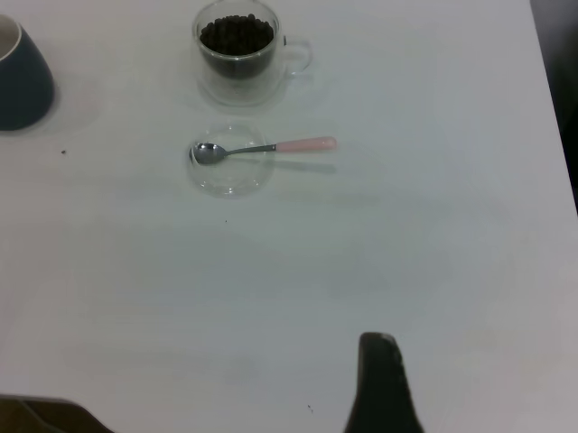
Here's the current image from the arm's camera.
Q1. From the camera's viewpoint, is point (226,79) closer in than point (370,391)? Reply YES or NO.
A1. NO.

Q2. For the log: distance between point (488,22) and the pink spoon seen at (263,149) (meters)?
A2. 0.327 metres.

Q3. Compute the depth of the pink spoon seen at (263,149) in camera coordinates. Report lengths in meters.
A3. 0.559 metres.

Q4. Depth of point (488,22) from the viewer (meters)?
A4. 0.660 metres.

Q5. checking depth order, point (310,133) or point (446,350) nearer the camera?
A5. Point (446,350).

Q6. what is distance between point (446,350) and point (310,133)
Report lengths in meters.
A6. 0.256 metres.

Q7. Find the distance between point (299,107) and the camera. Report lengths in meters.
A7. 0.594 metres.

